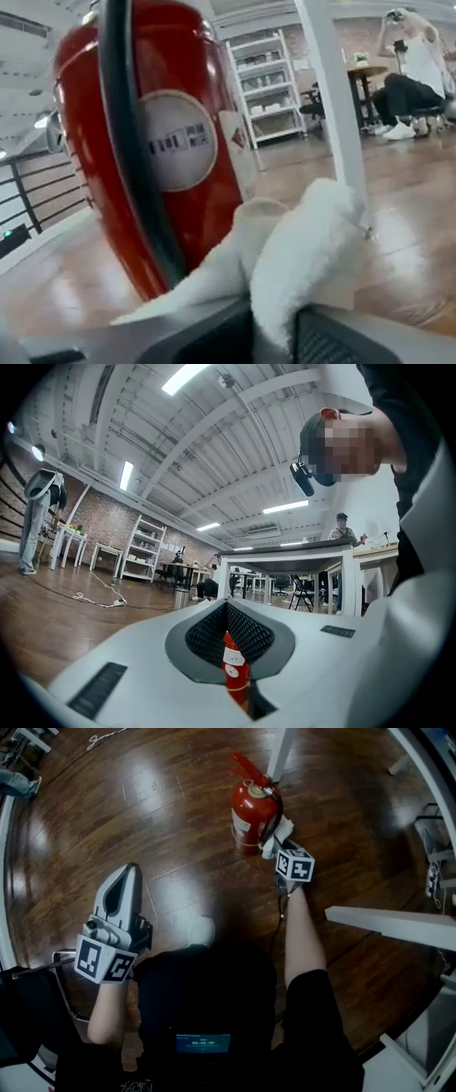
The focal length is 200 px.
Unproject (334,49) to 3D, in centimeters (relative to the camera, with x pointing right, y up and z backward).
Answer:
(18.9, 26.0, -31.2)

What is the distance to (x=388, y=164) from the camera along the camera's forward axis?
30.75 inches

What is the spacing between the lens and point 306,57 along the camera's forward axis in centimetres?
350.6

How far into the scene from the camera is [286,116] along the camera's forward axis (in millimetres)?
3879

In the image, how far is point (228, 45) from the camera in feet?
10.72

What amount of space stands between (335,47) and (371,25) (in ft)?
16.34

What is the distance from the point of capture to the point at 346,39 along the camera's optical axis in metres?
3.24

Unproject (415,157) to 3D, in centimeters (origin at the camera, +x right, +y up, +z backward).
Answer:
(93.3, 14.6, -74.0)

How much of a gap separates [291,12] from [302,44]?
70.6cm

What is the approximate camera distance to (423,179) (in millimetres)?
524

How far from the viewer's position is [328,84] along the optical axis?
0.33 metres

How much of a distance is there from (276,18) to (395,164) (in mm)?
4130

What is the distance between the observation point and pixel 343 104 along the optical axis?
339mm

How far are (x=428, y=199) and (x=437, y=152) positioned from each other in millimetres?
619

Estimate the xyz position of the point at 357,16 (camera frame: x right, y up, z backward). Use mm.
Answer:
(2481, 3619, -3030)

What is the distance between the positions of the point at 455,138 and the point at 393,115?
0.49 metres

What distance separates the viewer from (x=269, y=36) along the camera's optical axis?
358.0 cm
